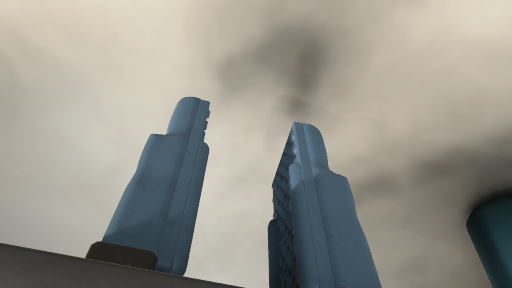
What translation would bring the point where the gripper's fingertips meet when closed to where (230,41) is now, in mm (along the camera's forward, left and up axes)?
(13, 5, 40)

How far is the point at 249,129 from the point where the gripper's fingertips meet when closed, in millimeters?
31

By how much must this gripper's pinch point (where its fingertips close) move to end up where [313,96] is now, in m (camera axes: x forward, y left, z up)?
(0.019, -0.028, 0.019)

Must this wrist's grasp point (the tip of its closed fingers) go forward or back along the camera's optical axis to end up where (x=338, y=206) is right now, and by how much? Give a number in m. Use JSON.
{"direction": "back", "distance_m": 0.044}

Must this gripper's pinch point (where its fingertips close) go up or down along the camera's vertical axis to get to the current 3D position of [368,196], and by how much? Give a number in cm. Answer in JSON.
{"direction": "down", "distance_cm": 2.4}

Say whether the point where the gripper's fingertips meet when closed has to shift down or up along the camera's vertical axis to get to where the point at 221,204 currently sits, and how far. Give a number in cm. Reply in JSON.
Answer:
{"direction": "down", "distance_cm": 2.9}

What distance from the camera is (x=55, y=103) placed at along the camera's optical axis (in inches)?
7.46

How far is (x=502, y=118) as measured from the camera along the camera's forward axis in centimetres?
16.8

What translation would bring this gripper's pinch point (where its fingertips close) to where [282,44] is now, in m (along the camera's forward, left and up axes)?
(0.011, -0.015, 0.039)

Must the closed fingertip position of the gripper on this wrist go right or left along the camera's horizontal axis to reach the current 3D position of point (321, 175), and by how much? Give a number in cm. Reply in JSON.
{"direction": "right", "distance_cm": 2.3}

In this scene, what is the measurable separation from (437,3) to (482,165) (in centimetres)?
7.2

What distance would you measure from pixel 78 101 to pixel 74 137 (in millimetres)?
19

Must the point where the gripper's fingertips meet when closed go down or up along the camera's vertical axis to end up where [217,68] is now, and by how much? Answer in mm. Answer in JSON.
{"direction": "up", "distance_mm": 31}

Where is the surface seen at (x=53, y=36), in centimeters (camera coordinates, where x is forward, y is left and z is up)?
(17.4, 8.3, 4.4)

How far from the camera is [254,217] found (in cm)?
20.6

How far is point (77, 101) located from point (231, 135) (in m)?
0.070

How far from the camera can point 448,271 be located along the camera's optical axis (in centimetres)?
20.7

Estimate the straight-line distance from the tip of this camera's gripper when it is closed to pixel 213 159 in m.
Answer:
0.043

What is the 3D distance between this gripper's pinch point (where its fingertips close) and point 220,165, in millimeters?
44

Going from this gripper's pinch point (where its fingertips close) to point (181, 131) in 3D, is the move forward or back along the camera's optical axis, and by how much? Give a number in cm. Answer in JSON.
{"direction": "back", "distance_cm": 3.2}
